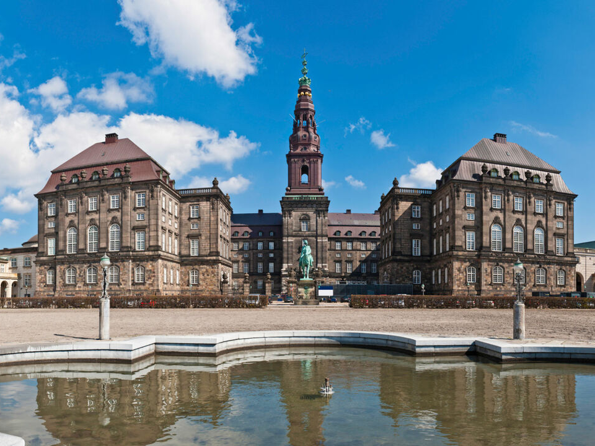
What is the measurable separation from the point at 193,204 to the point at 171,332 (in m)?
57.3

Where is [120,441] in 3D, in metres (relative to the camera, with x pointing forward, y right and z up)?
(7.73, -2.79, -3.46)

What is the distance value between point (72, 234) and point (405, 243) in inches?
1911

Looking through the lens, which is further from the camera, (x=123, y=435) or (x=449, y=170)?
(x=449, y=170)

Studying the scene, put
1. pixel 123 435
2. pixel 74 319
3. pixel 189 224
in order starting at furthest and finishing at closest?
1. pixel 189 224
2. pixel 74 319
3. pixel 123 435

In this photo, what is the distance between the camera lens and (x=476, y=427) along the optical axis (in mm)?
8319

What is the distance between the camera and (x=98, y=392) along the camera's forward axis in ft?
35.4

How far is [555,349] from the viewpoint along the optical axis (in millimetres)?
13967

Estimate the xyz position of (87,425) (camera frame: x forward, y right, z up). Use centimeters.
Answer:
(858, -367, -354)

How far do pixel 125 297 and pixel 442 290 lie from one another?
4145 centimetres

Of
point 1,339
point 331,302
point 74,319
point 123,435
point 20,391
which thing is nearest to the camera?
point 123,435

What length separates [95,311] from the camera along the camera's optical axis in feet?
133

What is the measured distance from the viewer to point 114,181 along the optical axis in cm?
6786

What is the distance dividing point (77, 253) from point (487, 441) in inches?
2749

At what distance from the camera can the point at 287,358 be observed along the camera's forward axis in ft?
48.7

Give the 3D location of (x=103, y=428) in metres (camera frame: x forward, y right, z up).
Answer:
(8.35, -3.30, -3.51)

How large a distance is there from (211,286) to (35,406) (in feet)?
209

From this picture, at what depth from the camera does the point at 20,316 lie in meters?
33.0

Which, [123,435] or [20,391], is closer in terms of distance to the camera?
[123,435]

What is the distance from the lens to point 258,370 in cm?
1320

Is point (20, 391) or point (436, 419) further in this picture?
point (20, 391)

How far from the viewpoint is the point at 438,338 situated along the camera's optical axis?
1511 cm

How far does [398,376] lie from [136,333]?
12233 millimetres
